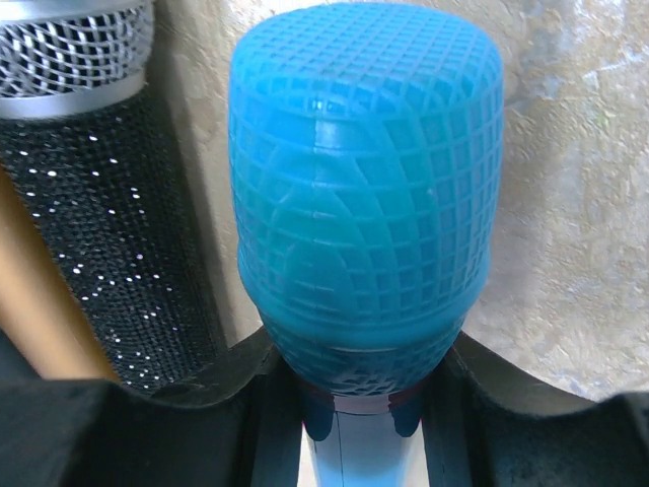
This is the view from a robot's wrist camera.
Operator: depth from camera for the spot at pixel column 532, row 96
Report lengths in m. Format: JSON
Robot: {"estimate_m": 0.109}
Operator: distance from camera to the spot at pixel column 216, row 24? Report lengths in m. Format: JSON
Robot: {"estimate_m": 0.121}
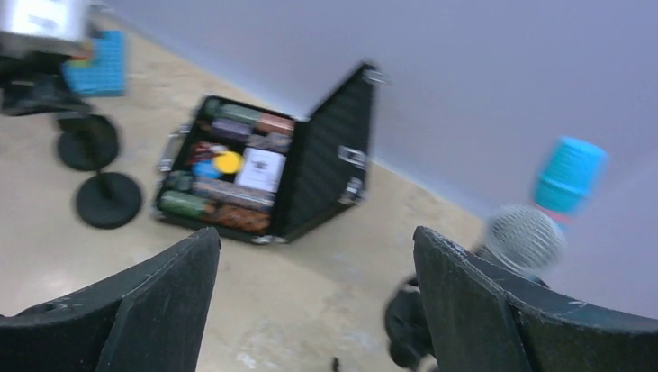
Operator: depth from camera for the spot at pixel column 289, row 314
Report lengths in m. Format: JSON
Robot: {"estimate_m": 0.629}
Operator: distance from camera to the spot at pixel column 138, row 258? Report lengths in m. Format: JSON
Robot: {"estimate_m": 0.618}
